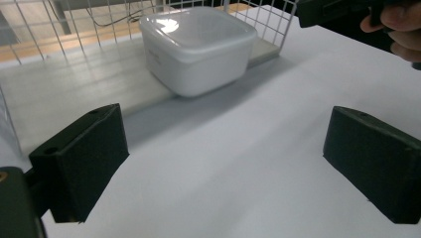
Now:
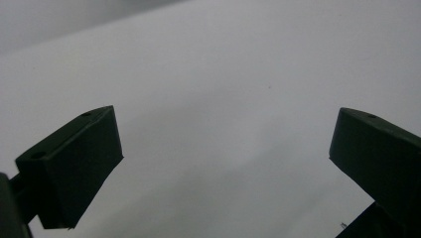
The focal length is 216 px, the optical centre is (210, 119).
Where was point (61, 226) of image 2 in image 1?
on the gripper
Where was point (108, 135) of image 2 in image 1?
on the gripper
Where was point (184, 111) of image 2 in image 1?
out of view
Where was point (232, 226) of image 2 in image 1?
out of view
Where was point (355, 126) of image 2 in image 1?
on the gripper
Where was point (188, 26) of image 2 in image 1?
[113, 211]
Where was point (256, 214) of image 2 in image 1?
out of view
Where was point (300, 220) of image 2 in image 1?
out of view
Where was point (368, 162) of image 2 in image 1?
on the gripper
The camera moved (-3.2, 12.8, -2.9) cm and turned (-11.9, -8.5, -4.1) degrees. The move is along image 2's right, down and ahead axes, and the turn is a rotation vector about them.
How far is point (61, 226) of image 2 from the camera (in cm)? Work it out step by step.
Same point in image 1: it moves with the camera, so can't triangulate
Estimated depth ≈ 6.2 cm
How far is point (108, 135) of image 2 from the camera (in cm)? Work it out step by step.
Same point in image 1: it moves with the camera, so can't triangulate
Estimated depth ≈ 8.3 cm
